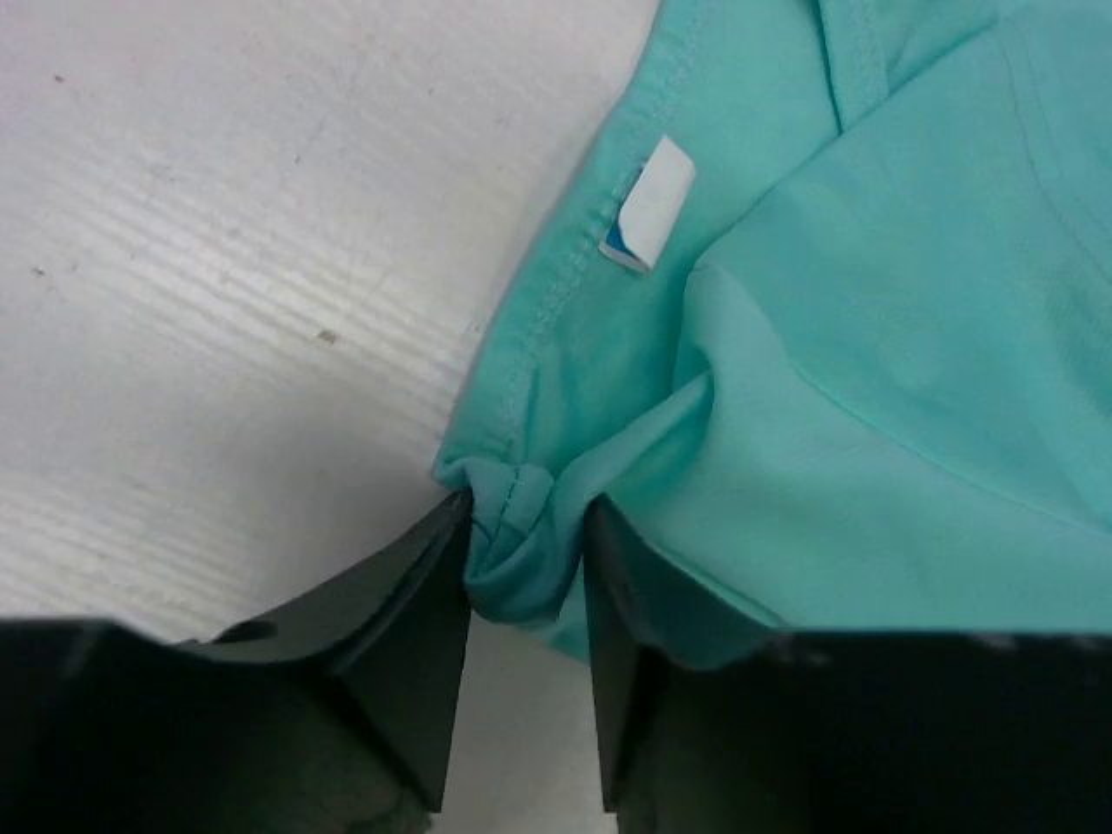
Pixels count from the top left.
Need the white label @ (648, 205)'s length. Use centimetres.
About 3.1 cm

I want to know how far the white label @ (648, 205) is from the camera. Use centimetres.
About 15.7 cm

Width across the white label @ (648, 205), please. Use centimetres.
About 1.3 cm

